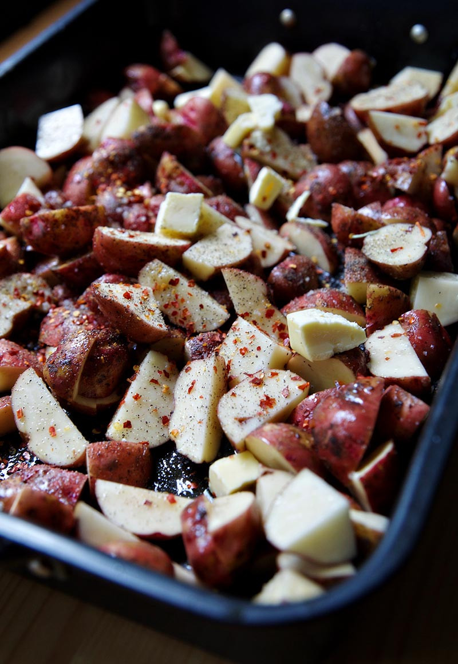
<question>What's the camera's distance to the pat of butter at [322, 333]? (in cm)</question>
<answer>37.2</answer>
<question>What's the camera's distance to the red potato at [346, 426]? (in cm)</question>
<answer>34.1</answer>
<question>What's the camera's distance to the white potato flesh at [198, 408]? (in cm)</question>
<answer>37.8</answer>
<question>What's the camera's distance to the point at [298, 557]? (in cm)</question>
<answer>31.5</answer>
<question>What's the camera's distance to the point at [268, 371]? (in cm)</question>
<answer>38.1</answer>
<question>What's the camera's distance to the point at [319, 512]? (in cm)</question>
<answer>31.4</answer>
